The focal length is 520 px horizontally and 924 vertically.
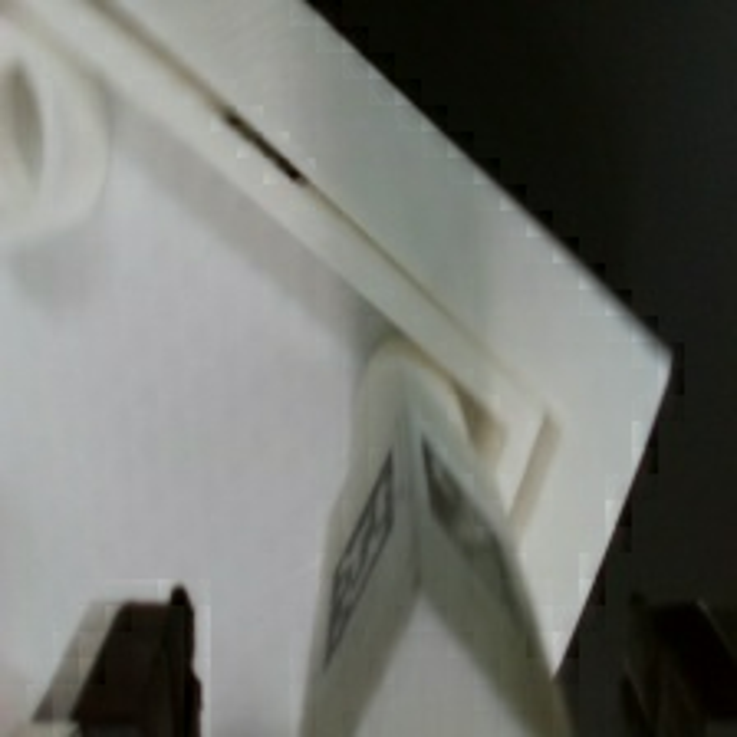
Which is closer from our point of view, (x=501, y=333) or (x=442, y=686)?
(x=442, y=686)

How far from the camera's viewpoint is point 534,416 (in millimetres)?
131

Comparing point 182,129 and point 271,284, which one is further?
point 271,284

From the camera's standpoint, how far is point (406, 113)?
0.398 feet

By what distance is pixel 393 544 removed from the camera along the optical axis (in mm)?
83

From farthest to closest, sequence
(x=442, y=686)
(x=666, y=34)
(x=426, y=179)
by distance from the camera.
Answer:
1. (x=666, y=34)
2. (x=426, y=179)
3. (x=442, y=686)

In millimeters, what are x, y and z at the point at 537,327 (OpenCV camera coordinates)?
(40, -5, 128)

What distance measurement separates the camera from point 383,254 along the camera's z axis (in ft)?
0.41

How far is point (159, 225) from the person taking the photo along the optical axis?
0.15 metres

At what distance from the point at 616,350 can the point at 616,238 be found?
1.25 inches

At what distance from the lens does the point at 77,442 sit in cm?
16.1

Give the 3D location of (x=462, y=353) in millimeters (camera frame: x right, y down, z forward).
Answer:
(22, -1, 129)

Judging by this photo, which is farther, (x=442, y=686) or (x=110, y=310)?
(x=110, y=310)

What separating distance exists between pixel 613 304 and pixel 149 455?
13.5cm

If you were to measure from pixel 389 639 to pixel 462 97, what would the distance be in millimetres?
102

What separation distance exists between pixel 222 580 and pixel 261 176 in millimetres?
80

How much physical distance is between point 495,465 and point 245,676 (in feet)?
0.30

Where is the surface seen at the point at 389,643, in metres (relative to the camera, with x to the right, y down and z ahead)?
(0.002, 0.021, 0.070)

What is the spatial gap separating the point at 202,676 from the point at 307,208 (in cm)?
10.0

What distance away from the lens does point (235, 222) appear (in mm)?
152

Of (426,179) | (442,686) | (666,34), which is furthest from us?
(666,34)

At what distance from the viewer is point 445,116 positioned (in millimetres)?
148

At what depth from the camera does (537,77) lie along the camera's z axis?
5.76 inches
